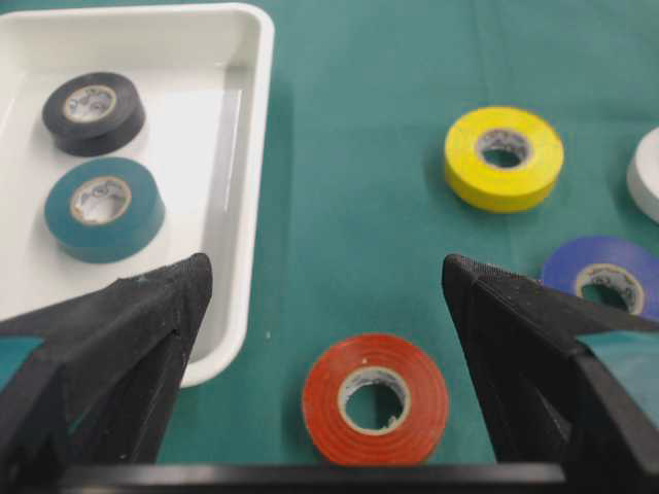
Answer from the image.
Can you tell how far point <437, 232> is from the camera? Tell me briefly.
0.413 meters or so.
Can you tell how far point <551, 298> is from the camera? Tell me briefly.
0.123 meters or so.
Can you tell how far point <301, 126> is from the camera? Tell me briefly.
0.468 meters or so.
